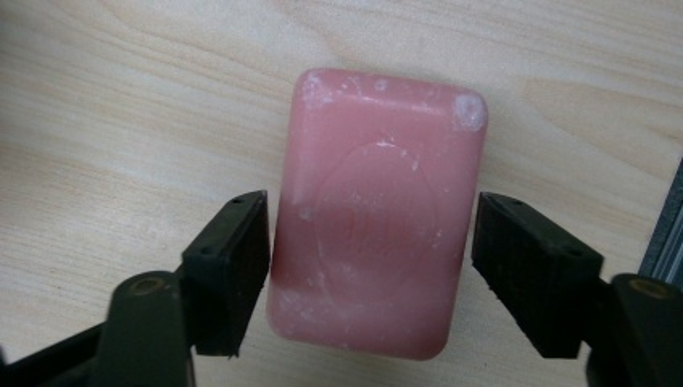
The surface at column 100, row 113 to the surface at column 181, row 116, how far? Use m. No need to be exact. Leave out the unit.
0.03
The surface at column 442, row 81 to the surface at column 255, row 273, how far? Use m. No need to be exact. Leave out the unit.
0.08
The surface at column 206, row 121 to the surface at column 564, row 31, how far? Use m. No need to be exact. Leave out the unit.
0.12
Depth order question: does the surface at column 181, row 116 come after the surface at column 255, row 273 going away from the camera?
Yes
